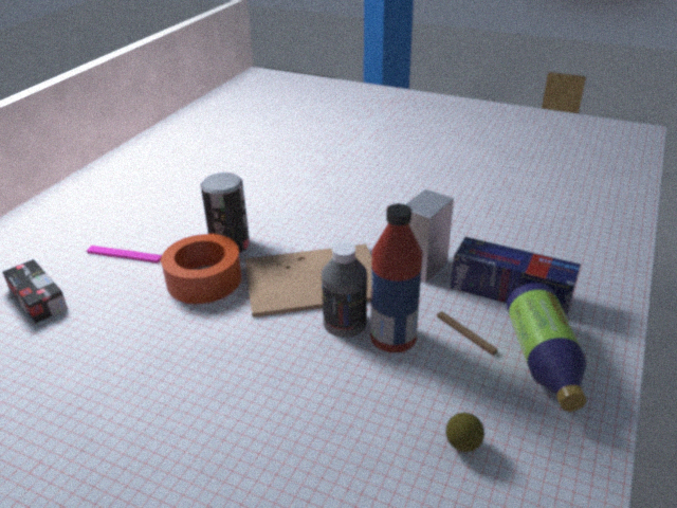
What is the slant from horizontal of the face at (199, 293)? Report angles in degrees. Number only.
90
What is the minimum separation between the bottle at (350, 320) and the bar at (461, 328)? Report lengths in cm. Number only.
10
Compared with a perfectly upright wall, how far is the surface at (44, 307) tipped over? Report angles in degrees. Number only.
0
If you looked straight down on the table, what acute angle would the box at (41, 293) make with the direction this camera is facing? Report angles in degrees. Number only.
41
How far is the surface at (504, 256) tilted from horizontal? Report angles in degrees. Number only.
0
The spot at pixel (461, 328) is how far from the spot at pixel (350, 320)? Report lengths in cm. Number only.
15
